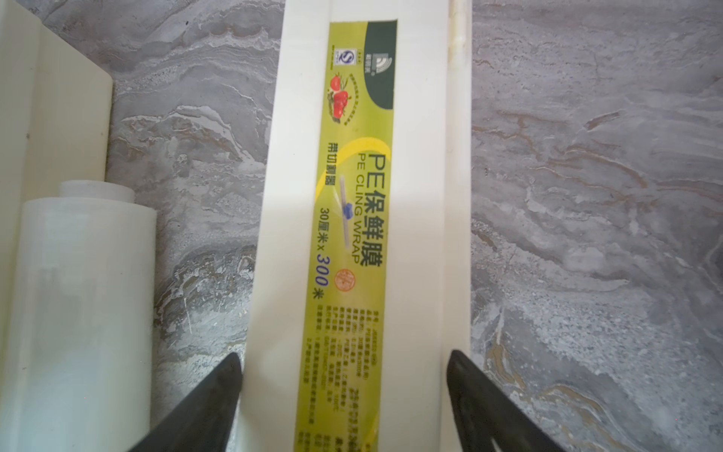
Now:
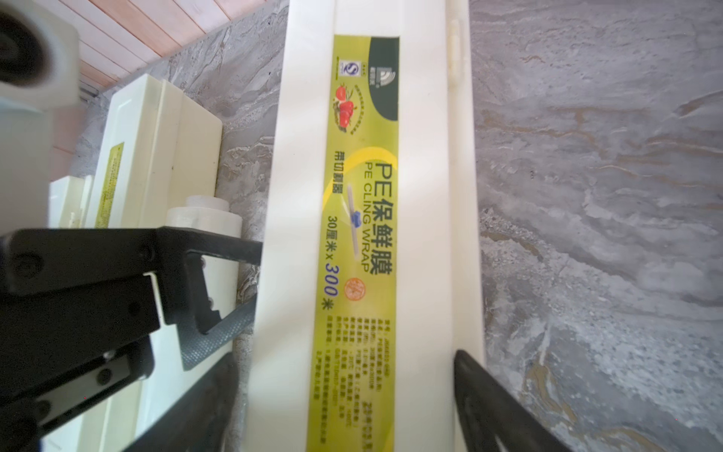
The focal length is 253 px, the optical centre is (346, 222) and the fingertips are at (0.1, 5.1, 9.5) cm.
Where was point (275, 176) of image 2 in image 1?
[270, 169]
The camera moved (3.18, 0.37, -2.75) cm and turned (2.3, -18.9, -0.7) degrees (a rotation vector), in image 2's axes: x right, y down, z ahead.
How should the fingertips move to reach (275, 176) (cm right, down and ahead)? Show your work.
Same point in image 1: (270, 169)
Lens distortion: small
Without the rotation = (270, 169) rotated by (-2.3, 18.9, 0.7) degrees = (356, 181)
Shift in x = 356 − 275 = 81 px
Pixels from centre = 356 − 346 = 10 px
Depth = (focal length × move right − pixels from centre × move ahead) ÷ shift = (253 × 3.18 − 10 × (-2.75)) ÷ 81 = (804.54 − (-27.5)) ÷ 81 = 832.04 ÷ 81 = 10.3 cm
Right of the camera = (x − centre x) × depth ÷ focal length = (275 − 346) × 10.3 ÷ 253 = -2.9 cm
Down from the camera = (y − centre y) × depth ÷ focal length = (176 − 222) × 10.3 ÷ 253 = -1.9 cm
From the fingertips = (right, down, depth) − fingertips = (-2.9, -1.9, 10.3) − (0.1, 5.1, 9.5) = (-3.0, -7.0, 0.8) cm
Is that point where the fingertips would close? no
